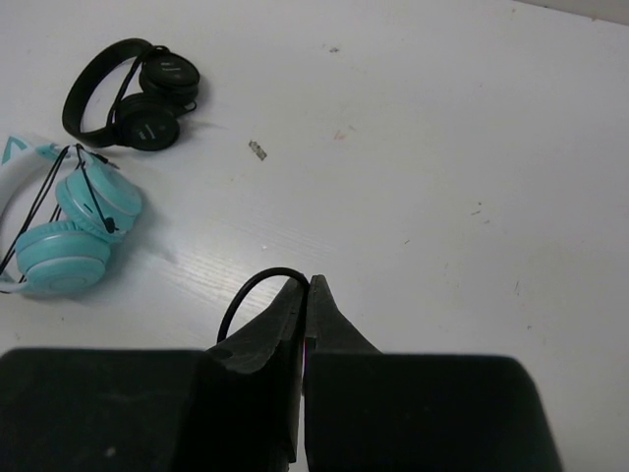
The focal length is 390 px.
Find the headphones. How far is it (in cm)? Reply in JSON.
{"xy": [142, 123], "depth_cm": 43.1}
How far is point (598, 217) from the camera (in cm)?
39.6
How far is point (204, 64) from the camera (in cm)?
50.7
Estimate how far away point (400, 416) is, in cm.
3.0
